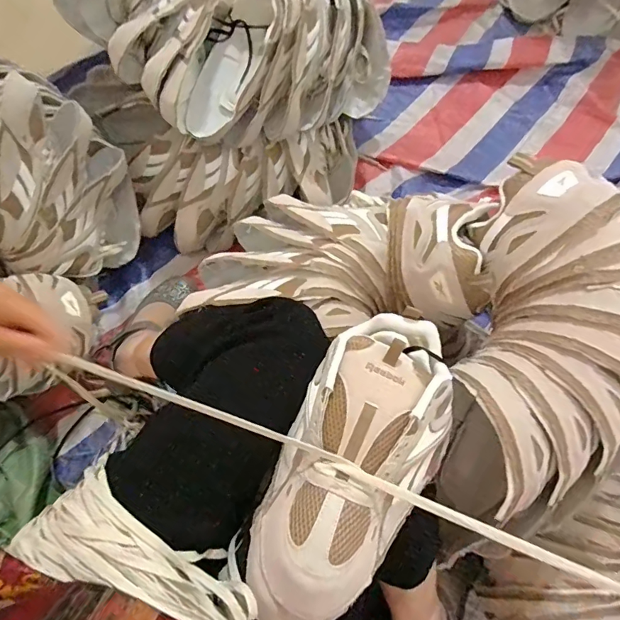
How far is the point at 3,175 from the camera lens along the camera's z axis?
0.577 m

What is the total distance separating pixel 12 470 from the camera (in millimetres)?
636

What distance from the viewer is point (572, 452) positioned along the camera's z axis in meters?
0.404

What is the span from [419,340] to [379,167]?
549mm

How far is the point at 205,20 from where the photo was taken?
655 millimetres

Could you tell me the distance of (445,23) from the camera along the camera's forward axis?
3.396 feet

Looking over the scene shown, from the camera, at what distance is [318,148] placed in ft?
2.559

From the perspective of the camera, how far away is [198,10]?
0.664 meters

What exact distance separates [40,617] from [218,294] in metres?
0.358

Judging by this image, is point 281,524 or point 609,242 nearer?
point 281,524

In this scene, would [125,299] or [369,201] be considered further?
[125,299]

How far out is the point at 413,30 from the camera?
1.015 metres

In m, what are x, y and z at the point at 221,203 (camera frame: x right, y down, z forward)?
(-0.152, -0.183, 0.763)

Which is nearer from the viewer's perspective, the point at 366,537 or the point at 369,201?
the point at 366,537

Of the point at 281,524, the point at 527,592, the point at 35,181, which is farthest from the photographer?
the point at 35,181

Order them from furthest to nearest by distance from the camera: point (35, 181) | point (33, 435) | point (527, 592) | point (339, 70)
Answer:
point (339, 70) > point (33, 435) > point (35, 181) > point (527, 592)

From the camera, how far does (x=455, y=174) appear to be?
0.882 m

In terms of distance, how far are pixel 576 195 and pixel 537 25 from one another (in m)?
0.831

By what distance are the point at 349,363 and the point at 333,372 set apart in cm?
1.5

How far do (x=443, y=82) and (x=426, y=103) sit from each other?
0.064 meters

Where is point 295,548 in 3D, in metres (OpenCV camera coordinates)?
(-0.011, 0.179, 0.337)

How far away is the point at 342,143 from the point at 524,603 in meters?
0.709

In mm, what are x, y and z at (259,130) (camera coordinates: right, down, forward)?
(-81, -289, 720)
